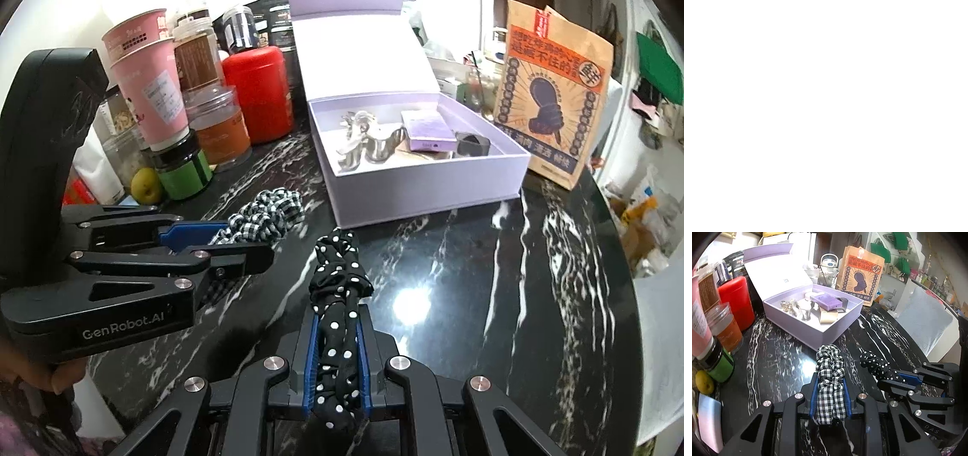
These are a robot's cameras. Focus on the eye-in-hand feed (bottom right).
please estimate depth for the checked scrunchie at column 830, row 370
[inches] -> Looks like 4.2 in.
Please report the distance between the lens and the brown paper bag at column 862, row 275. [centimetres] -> Approximately 31.2 cm.
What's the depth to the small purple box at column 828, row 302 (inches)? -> It's about 10.1 in away.
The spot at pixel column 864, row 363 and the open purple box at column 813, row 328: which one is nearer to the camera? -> The spot at pixel column 864, row 363 sits closer.
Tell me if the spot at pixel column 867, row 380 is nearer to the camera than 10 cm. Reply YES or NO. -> NO
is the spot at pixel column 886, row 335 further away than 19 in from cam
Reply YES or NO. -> NO
